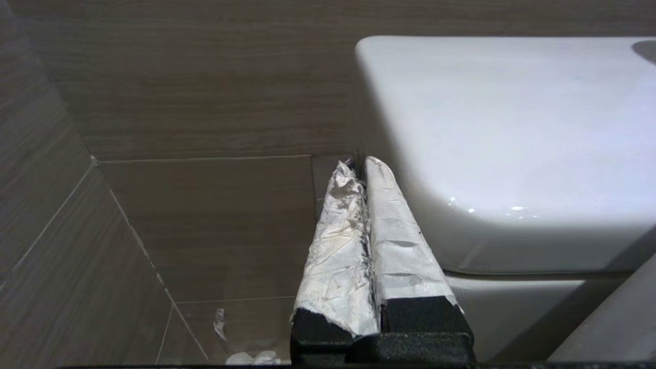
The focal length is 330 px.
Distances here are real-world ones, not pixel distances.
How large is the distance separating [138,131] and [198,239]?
194 millimetres

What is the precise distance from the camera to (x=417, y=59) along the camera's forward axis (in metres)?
0.199

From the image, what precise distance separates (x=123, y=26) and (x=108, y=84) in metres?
0.069

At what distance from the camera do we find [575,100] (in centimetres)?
16.0

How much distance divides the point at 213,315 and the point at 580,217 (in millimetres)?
684

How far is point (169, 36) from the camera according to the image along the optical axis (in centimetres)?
34.8

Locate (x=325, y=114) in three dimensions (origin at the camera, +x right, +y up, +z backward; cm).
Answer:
(-0.6, 8.9, -40.2)

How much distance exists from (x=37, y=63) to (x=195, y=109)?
0.152 metres

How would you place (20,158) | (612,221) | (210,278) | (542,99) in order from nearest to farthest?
(612,221) → (542,99) → (20,158) → (210,278)

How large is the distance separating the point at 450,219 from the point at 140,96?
39.4cm

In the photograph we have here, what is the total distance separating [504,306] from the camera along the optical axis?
0.129 meters

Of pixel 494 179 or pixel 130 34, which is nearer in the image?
pixel 494 179

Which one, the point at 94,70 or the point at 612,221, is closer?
the point at 612,221

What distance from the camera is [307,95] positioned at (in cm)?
38.9

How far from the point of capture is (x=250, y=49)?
0.361 meters

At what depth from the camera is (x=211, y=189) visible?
0.474 meters

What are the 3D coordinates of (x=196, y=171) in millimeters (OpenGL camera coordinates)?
(-181, 24, -454)

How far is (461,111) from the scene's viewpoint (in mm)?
150

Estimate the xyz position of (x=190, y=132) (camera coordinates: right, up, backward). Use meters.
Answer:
(-0.174, 0.070, -0.417)

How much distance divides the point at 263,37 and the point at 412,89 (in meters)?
0.243

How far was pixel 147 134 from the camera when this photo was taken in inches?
16.35

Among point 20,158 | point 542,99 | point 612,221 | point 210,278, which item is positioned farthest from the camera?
point 210,278

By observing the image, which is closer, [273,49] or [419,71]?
[419,71]
